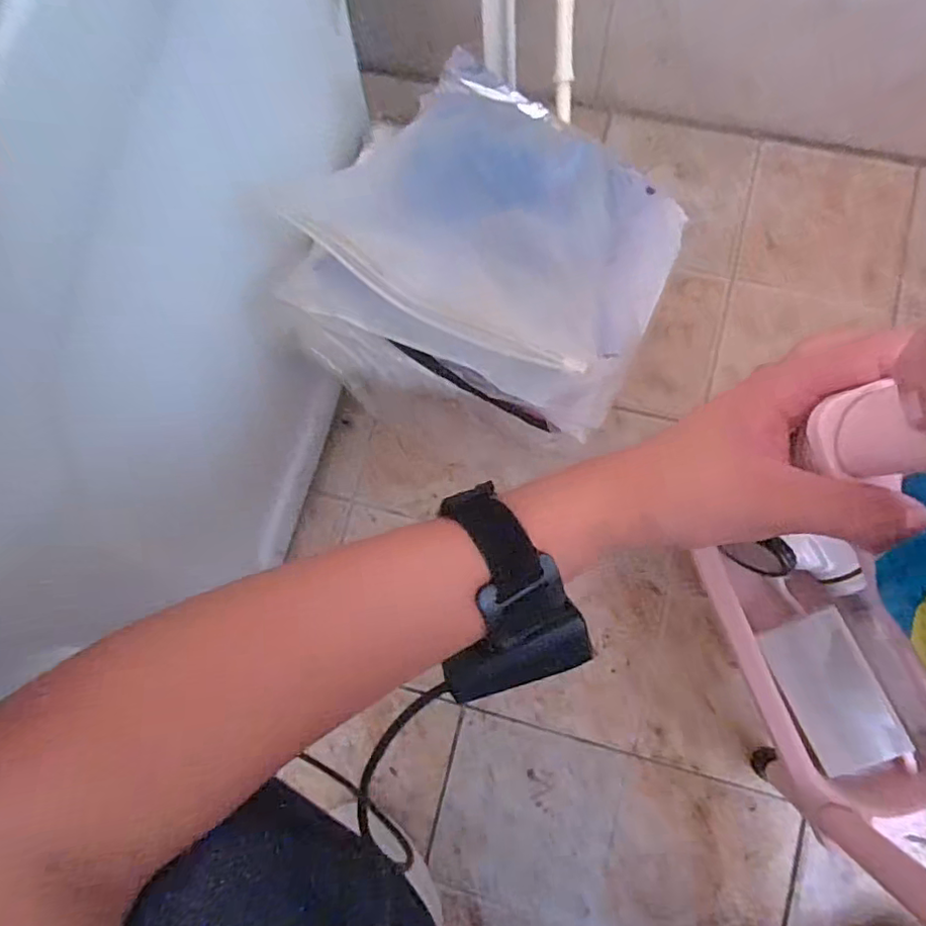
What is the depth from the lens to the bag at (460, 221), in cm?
39.5
